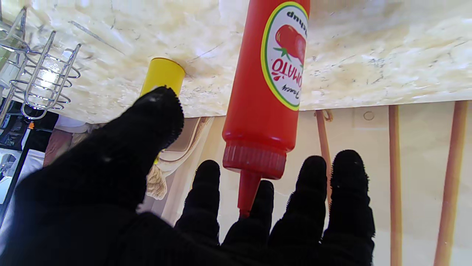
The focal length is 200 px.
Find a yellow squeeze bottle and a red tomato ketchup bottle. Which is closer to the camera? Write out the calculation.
Yellow squeeze bottle: at (162, 74), depth ≈ 25.7 cm
Red tomato ketchup bottle: at (265, 85), depth ≈ 11.5 cm
Comparison: 11.5 < 25.7
Answer: red tomato ketchup bottle
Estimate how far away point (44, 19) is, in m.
0.22
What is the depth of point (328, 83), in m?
0.25
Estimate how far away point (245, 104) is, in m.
0.12
